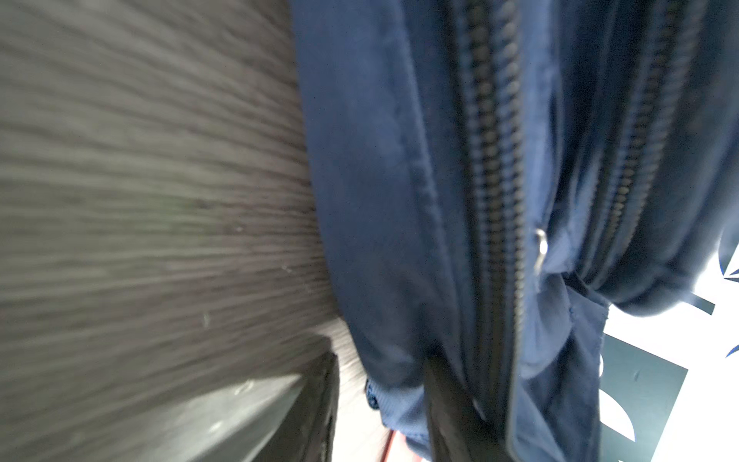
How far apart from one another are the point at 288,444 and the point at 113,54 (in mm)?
79

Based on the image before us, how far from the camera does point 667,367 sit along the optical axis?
19.18 inches

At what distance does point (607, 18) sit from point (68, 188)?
9.6cm

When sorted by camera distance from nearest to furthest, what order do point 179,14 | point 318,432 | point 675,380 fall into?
point 179,14
point 318,432
point 675,380

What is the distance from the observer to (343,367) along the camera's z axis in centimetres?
10.4

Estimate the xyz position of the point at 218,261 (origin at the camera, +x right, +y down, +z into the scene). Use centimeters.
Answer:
(-3.3, 0.8, 5.5)

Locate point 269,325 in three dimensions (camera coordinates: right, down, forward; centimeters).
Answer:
(-2.9, 2.6, 7.0)

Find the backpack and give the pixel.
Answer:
(380, 200)

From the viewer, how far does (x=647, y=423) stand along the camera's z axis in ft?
1.63

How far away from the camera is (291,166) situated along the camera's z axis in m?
0.06

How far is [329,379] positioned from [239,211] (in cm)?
6.1

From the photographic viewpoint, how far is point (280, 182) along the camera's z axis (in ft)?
0.20

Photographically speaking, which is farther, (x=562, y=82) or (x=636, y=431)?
(x=636, y=431)

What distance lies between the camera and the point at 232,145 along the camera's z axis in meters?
0.05

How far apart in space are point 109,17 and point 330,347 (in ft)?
0.30

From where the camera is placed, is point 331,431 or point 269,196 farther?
point 331,431

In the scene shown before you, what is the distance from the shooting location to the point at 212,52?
1.77 inches

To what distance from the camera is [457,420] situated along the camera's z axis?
6.3 cm
